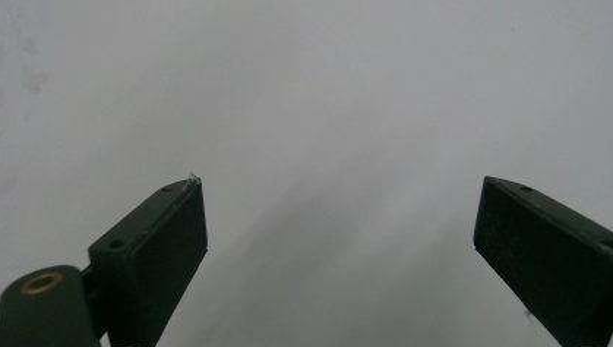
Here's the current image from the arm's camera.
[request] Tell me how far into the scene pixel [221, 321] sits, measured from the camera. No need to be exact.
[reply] 0.13 m
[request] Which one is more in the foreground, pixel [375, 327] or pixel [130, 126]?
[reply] pixel [375, 327]
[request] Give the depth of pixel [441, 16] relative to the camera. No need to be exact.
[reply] 0.17 m
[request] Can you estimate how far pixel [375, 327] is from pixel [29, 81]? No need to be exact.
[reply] 0.21 m
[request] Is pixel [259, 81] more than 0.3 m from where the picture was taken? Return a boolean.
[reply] false
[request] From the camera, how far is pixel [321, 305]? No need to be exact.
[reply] 0.13 m
